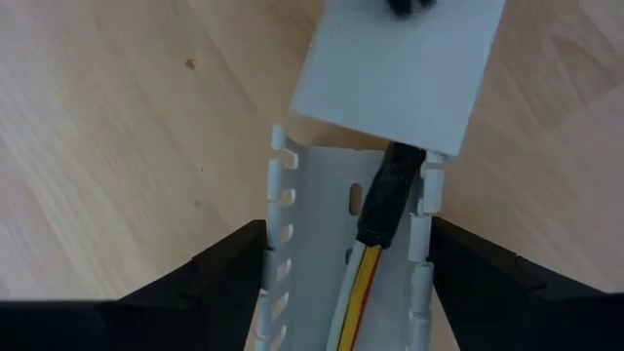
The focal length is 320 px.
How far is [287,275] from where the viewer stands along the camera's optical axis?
0.125 meters

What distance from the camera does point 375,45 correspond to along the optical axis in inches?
3.67

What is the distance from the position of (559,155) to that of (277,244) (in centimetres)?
11.4

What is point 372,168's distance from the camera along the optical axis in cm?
13.0

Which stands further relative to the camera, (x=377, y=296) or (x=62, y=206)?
(x=62, y=206)

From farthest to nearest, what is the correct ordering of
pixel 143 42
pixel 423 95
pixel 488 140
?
pixel 143 42
pixel 488 140
pixel 423 95

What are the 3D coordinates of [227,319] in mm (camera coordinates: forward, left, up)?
(69, 19, -31)

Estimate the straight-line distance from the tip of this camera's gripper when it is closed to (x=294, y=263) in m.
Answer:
0.034

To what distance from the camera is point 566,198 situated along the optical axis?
12.2 centimetres

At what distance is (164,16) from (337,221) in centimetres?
12.9

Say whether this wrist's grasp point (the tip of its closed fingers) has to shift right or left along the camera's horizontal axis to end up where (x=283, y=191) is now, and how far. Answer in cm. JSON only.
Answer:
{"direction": "left", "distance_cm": 2.2}

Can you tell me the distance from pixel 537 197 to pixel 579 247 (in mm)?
24

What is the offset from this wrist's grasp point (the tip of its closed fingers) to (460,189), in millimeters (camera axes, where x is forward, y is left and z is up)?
(19, -50, 15)

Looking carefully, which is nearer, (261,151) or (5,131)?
(261,151)

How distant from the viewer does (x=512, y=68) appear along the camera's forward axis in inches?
4.92

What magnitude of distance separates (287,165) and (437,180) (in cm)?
6.8

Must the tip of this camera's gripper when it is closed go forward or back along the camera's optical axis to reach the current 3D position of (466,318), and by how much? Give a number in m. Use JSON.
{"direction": "back", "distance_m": 0.030}

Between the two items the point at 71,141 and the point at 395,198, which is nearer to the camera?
the point at 395,198

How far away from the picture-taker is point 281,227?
10.3 cm

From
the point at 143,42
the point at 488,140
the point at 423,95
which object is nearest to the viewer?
the point at 423,95

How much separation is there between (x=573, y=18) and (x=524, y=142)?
0.051 meters

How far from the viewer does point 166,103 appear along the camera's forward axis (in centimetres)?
15.1

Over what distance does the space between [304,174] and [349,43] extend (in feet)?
0.182

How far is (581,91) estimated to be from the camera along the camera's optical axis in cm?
12.1

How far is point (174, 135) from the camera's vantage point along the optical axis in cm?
15.1

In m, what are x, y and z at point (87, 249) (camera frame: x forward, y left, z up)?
(0.160, 0.116, -0.036)

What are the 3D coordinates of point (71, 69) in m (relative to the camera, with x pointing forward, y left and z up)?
(0.161, 0.125, 0.056)
